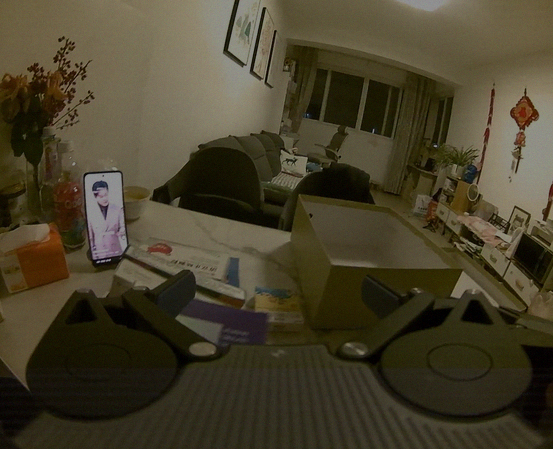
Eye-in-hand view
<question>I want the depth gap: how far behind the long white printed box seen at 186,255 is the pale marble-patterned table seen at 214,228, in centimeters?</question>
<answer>24.3cm</answer>
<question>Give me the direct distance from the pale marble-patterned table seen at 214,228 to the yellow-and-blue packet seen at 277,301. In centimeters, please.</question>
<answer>29.4cm</answer>
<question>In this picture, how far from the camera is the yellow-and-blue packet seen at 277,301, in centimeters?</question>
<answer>36.7cm</answer>
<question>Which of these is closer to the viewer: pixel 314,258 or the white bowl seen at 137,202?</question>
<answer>Pixel 314,258</answer>
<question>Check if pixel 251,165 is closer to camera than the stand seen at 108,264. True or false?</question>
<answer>False</answer>
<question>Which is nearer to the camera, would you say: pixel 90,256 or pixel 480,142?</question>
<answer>Pixel 90,256</answer>
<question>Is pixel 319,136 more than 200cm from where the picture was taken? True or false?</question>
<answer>True</answer>
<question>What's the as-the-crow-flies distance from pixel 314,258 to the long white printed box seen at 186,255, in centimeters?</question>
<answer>18.7cm</answer>
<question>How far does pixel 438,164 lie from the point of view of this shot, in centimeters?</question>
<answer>329.1cm</answer>
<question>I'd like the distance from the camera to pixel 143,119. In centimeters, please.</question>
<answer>85.9cm</answer>
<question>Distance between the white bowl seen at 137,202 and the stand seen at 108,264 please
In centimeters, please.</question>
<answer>19.5cm</answer>
